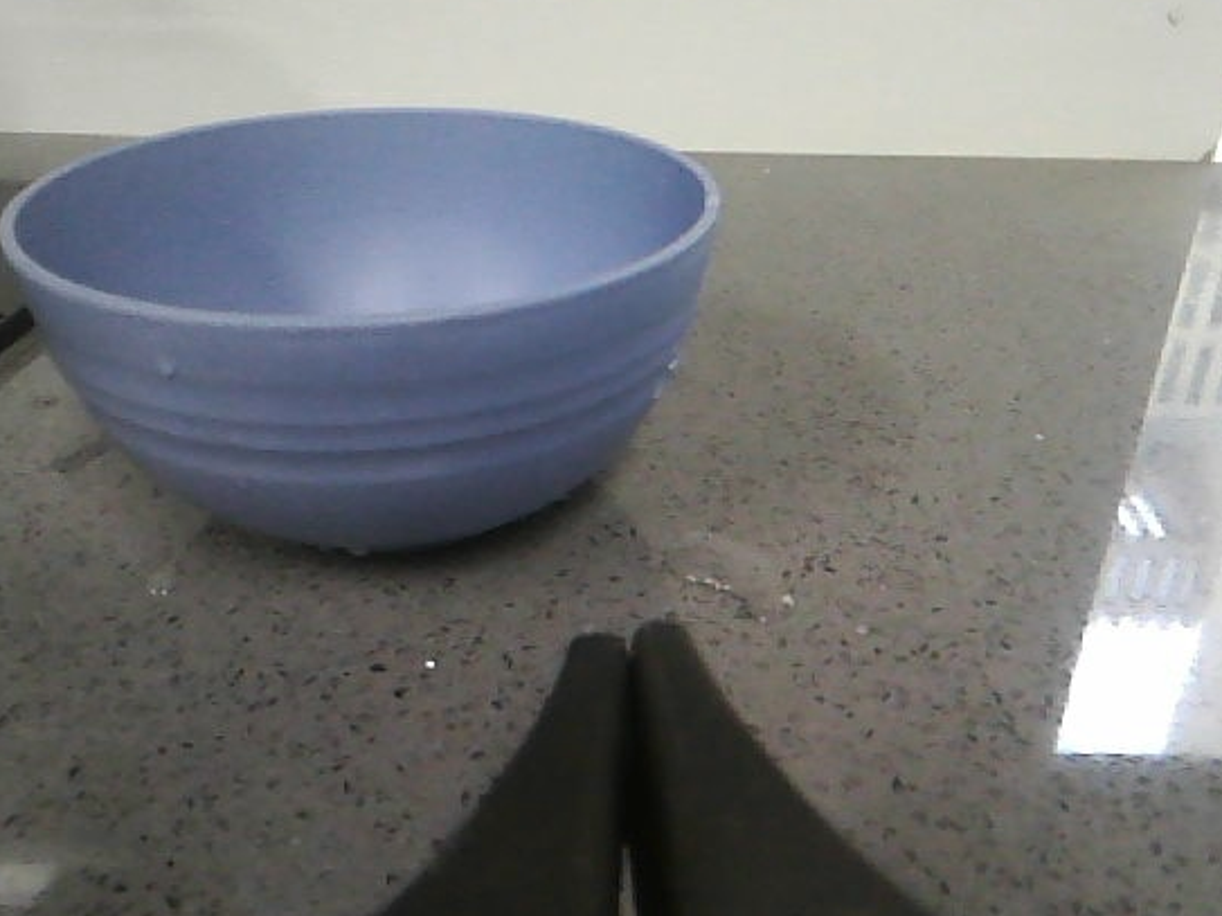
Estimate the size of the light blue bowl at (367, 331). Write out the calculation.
True span ≈ 12.3 cm
Edge pixels: (41, 329), (687, 329)
Span in the image = 687 - 41 = 646 px
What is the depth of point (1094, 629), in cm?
23.1
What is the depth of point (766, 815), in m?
0.078
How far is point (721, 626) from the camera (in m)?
0.229
